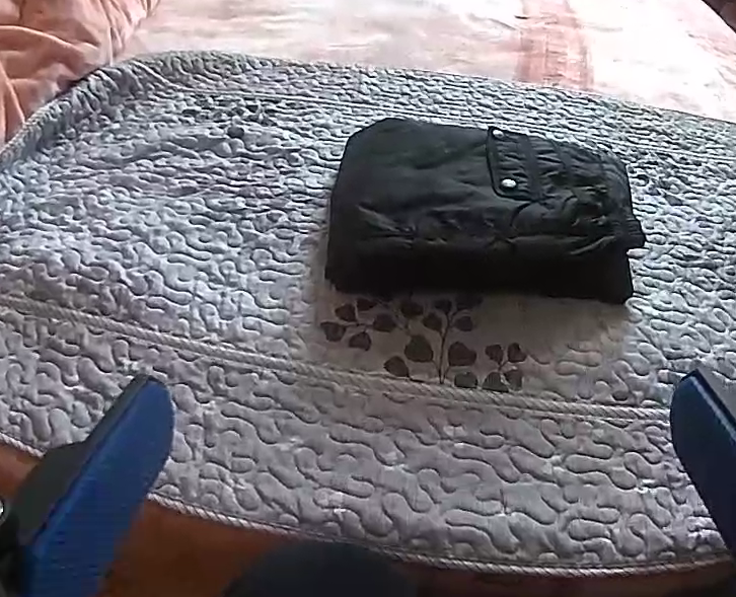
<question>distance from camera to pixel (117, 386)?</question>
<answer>Estimated at 544 mm.</answer>
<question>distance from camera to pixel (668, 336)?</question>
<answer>Estimated at 590 mm.</answer>
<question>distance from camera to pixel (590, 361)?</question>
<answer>Estimated at 571 mm.</answer>
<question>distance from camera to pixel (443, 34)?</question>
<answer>Estimated at 1128 mm.</answer>
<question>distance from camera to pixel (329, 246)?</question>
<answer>Estimated at 614 mm.</answer>
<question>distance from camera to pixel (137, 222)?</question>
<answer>Estimated at 678 mm.</answer>
